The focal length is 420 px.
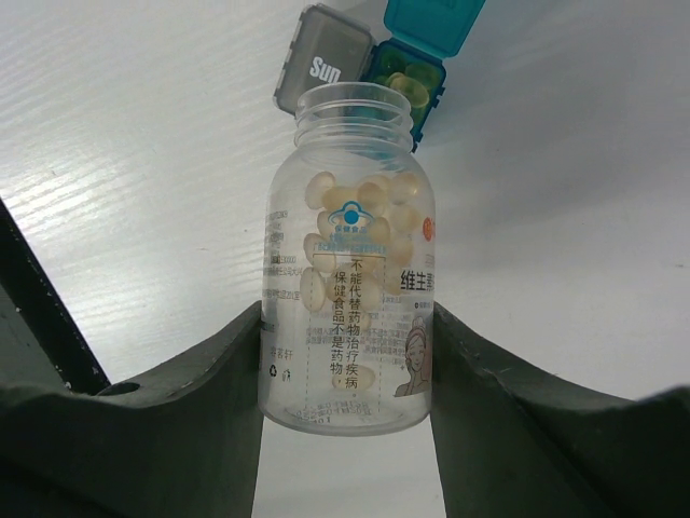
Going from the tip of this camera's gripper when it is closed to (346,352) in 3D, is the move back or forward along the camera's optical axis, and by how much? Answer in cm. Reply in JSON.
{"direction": "back", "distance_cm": 4.6}

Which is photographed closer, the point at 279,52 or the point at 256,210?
the point at 279,52

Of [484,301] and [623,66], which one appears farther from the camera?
[484,301]

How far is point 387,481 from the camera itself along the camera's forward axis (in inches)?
10.15

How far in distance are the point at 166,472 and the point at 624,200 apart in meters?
0.193

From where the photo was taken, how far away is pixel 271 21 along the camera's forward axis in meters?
0.173

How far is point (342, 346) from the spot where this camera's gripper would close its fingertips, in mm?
47

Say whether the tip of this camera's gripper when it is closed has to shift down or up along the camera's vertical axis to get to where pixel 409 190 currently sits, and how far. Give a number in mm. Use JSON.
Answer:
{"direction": "up", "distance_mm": 36}

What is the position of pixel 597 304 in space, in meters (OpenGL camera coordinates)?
(0.116, -0.020, -0.196)

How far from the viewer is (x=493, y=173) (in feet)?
0.596

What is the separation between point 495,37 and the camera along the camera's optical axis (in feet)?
0.534

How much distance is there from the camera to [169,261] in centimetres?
22.3

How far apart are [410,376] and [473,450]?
0.028 meters

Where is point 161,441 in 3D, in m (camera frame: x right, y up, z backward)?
(-0.027, -0.026, -0.060)

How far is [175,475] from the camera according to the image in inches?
2.66

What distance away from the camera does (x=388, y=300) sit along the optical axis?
106 millimetres

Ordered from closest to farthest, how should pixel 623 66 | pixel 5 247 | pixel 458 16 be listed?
pixel 458 16
pixel 623 66
pixel 5 247

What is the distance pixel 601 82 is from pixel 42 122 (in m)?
0.253

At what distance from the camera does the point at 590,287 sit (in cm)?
19.4

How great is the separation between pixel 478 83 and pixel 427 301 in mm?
103

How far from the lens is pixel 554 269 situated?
0.634ft

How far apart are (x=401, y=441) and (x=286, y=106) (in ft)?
0.629

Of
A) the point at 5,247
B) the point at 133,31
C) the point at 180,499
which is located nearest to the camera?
the point at 180,499

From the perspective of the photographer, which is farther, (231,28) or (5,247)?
(5,247)

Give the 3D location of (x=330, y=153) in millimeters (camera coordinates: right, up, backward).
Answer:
(-5, 29, -112)

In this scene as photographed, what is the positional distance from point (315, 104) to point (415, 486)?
0.763 feet

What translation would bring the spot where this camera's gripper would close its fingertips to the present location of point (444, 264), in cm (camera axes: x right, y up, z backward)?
(4.6, 1.5, -5.1)
